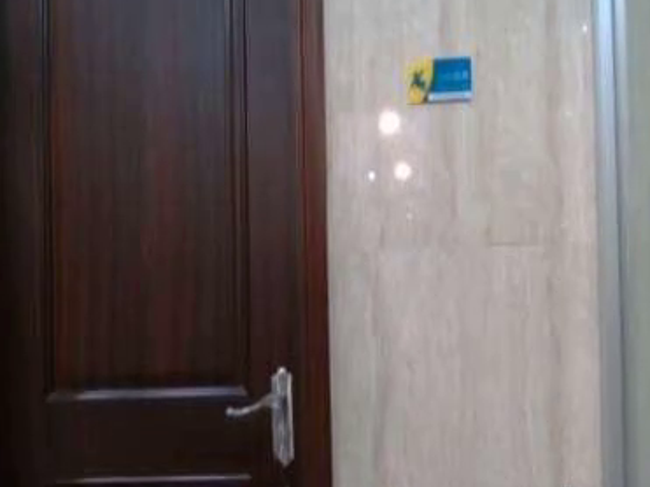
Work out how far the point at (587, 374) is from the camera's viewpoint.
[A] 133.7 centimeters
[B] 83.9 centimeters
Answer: B
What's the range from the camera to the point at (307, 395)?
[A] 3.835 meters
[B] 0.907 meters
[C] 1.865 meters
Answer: B
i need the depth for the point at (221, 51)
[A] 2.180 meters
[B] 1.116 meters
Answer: B
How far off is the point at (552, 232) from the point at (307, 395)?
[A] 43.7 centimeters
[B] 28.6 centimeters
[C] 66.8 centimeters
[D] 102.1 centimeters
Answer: A
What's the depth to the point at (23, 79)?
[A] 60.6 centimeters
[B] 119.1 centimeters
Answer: B
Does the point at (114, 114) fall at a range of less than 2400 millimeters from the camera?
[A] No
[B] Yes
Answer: B
